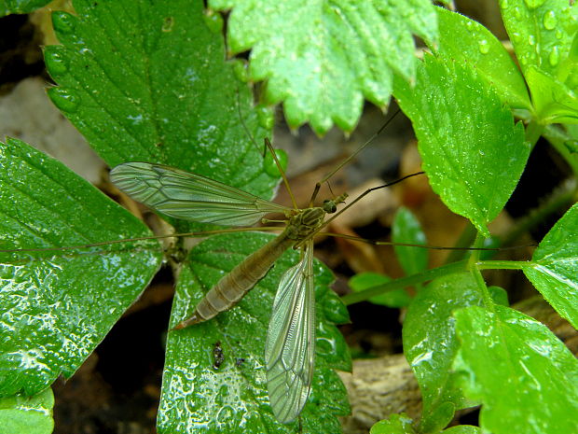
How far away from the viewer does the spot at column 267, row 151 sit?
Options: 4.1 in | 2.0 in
4.1 in
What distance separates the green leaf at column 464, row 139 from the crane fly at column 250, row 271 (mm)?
27 mm.
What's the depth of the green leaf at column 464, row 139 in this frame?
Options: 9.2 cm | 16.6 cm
9.2 cm
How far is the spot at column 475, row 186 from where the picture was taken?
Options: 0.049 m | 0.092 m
0.092 m
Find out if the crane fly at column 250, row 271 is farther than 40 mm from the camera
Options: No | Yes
Yes
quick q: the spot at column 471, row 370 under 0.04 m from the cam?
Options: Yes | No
No
